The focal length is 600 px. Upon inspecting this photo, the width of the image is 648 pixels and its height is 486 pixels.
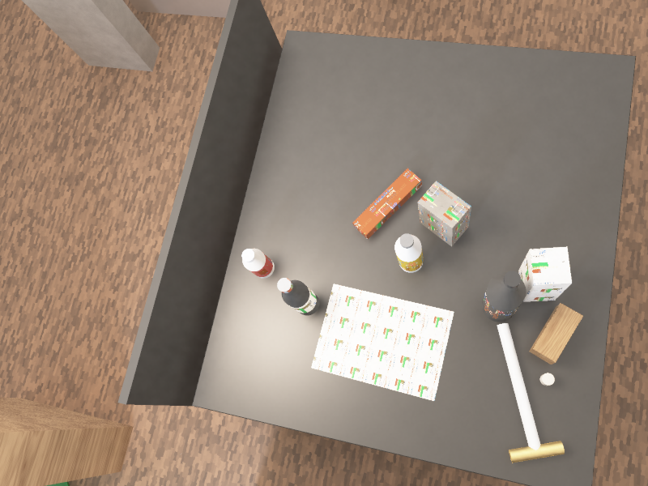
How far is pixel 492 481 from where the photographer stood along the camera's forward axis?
1.993 m

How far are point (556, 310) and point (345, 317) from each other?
480 mm

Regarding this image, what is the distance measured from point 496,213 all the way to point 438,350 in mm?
360

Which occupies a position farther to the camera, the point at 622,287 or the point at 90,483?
the point at 90,483

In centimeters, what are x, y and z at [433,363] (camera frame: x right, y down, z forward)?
(25.4, 27.8, 139.3)

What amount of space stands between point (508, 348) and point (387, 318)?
0.924 feet

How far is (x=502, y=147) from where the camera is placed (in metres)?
1.500

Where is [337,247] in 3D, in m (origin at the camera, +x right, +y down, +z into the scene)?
(0.034, 0.011, 1.512)

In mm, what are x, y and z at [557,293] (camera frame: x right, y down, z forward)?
(504, 109, 1300)

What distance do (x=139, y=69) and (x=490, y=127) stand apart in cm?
177.5

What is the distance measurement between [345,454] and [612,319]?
1027 millimetres

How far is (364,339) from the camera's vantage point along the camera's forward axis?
1.438 meters

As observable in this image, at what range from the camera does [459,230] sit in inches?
54.99

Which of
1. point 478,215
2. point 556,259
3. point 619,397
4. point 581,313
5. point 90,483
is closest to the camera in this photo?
point 556,259

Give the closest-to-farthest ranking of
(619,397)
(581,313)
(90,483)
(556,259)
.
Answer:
(556,259), (581,313), (619,397), (90,483)

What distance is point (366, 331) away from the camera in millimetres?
1442

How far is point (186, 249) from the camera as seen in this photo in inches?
56.20

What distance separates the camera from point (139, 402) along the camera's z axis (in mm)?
1322

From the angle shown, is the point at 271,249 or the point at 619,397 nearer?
the point at 271,249

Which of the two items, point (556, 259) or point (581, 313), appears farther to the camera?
point (581, 313)

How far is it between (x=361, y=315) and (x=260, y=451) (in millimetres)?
964

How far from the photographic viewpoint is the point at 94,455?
6.705ft

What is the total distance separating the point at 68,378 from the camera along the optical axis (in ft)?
7.797
